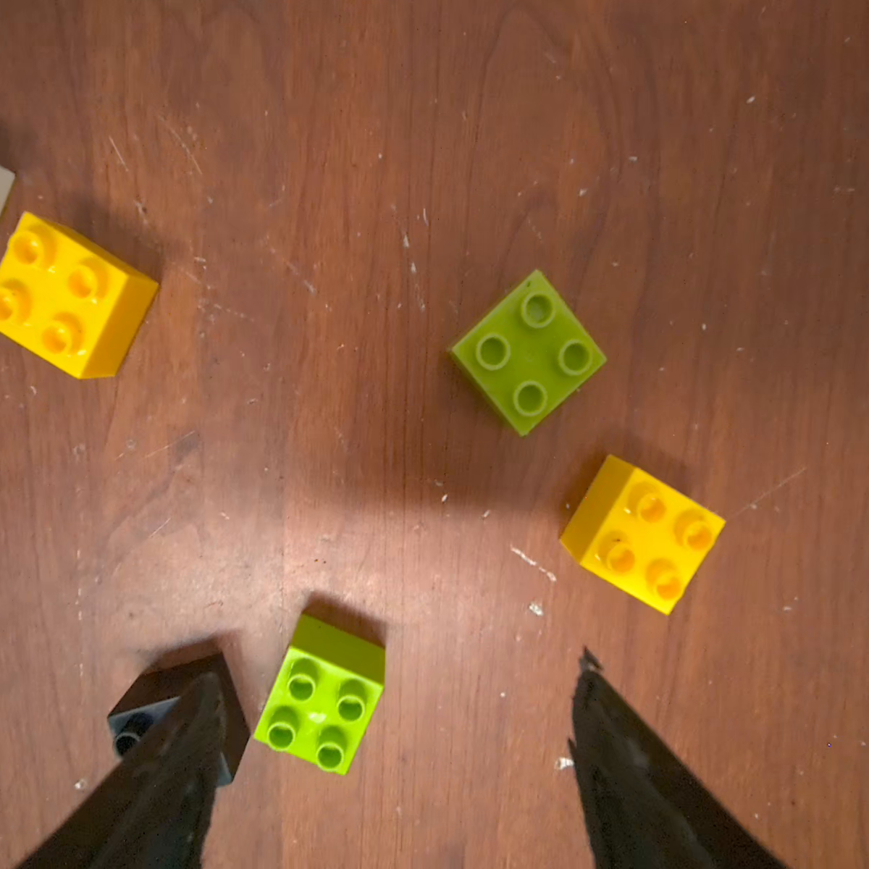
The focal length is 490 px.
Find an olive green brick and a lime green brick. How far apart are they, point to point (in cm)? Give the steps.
Olive green brick: at (527, 352), depth ≈ 13.7 cm
Lime green brick: at (321, 694), depth ≈ 14.7 cm
Gap across the image ≈ 11.2 cm
Depth gap = 14.7 - 13.7 = 1.0 cm
Straight-line distance = sqrt(gap across the image^2 + depth gap^2) = sqrt(11.2^2 + 1.0^2) = 11.2 cm
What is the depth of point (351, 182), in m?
0.148
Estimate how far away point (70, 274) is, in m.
0.130
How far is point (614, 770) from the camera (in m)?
0.075
